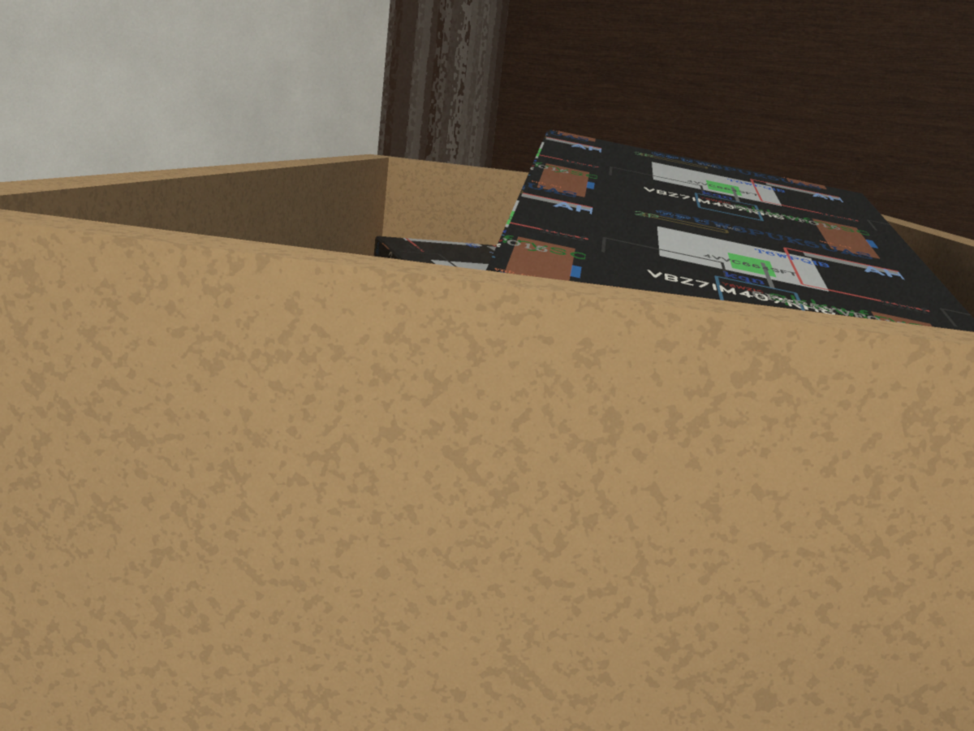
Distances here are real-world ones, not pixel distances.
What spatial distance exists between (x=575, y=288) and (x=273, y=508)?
58mm

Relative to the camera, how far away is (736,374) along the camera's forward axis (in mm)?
143

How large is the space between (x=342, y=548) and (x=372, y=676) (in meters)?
0.022

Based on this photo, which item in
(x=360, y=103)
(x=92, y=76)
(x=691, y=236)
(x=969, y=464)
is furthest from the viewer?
(x=360, y=103)

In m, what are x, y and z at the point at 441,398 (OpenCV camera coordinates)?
(-0.007, 0.005, 0.149)

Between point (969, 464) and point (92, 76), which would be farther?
point (92, 76)

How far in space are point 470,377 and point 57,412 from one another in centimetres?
6.5

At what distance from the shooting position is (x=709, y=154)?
11.359ft

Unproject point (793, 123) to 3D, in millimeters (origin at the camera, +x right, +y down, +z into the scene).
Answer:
(1011, -799, 3305)

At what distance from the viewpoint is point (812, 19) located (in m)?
3.227

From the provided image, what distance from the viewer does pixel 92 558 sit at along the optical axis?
16.1 cm

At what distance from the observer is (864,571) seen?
147 mm

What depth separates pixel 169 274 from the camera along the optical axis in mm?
149

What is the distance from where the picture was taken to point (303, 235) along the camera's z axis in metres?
0.376

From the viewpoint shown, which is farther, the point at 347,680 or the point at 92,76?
the point at 92,76

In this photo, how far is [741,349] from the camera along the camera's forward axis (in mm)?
142

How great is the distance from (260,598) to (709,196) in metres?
0.235

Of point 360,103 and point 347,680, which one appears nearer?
point 347,680

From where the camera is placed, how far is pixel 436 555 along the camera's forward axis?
0.154 metres

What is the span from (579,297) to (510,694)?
64mm

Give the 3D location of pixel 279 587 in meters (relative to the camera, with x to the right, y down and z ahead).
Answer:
(-0.033, 0.035, 0.159)

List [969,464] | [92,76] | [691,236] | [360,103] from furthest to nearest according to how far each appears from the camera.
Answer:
1. [360,103]
2. [92,76]
3. [691,236]
4. [969,464]

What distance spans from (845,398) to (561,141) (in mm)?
260
